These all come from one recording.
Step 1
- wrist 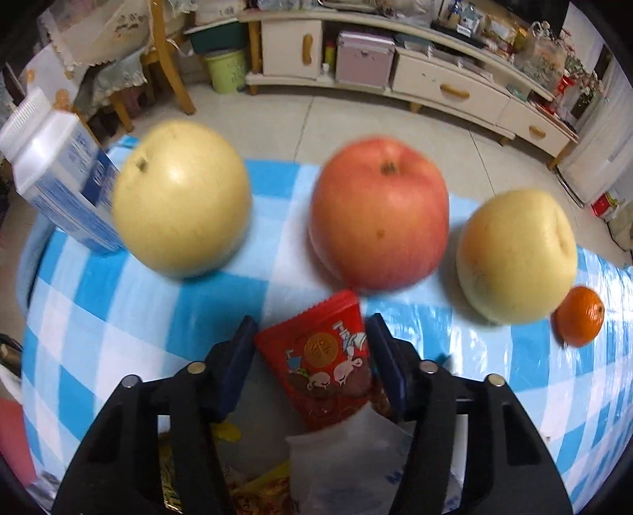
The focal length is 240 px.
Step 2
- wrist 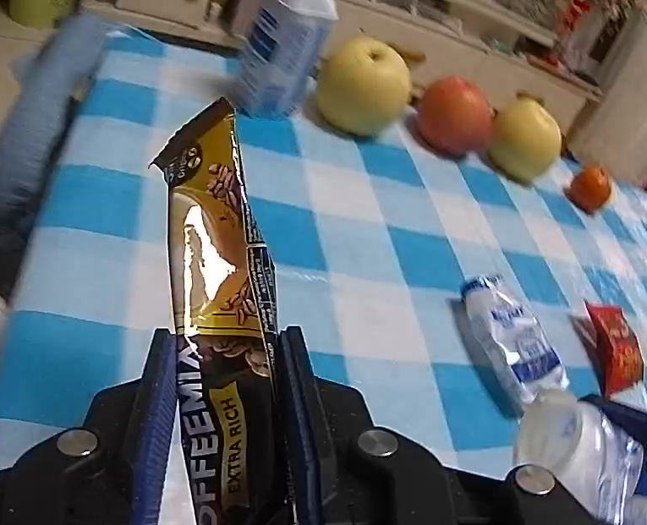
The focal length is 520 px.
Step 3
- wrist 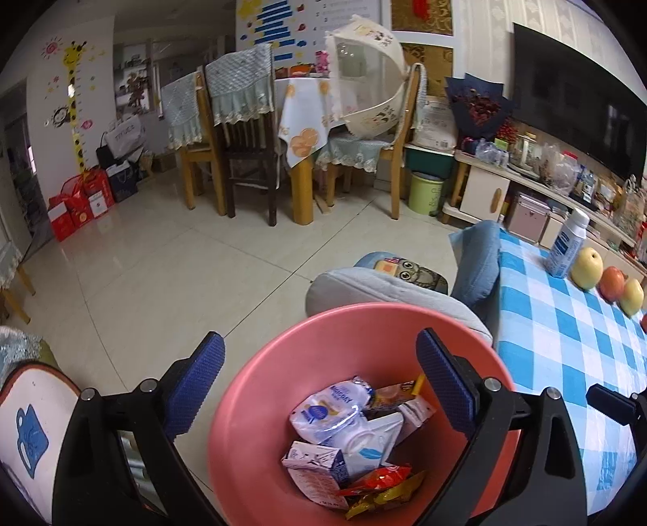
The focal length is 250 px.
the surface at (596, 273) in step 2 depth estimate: 45.2 cm
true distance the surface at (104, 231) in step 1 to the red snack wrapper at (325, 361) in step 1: 15.1 cm
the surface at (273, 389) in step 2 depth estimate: 11.2 cm
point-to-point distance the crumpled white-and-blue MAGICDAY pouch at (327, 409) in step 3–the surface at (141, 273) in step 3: 123.5 cm
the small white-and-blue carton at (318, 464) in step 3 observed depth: 18.0 cm
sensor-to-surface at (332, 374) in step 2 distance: 25.8 cm
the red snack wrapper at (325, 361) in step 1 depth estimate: 9.9 cm
